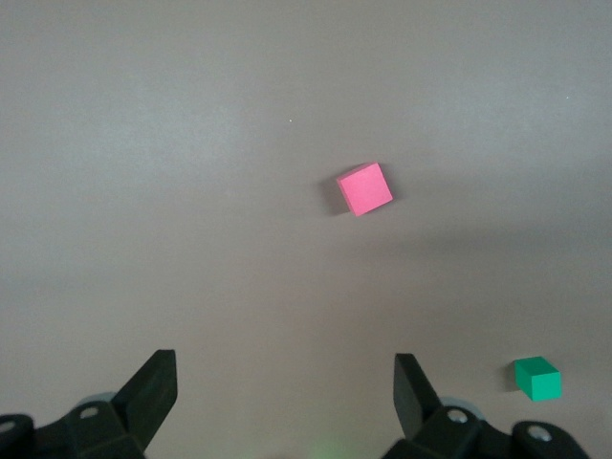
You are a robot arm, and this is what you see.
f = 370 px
Q: How far apart are the green cube located at column 538, row 378 and the pink cube located at column 363, row 189 in real space, point to point, in millimeters? Reply in plain English.
A: A straight line from the green cube located at column 538, row 378 to the pink cube located at column 363, row 189 would be 438 millimetres long.
Q: How far apart are pixel column 392, row 20 and pixel column 54, row 315 in real space, point to point, in millimeters? Reply in plain English.
A: A straight line from pixel column 392, row 20 to pixel column 54, row 315 would be 722 millimetres long.
Q: How far apart are pixel column 88, row 144 and pixel column 304, row 293 in real space, point to point, in millimeters? Reply in plain English.
A: A straight line from pixel column 88, row 144 to pixel column 304, row 293 would be 414 millimetres long.
Q: How far apart are pixel column 466, row 167 and pixel column 185, row 82 in real space, point to point, in millimeters? Reply in plain English.
A: A straight line from pixel column 466, row 167 to pixel column 185, row 82 would be 455 millimetres long.
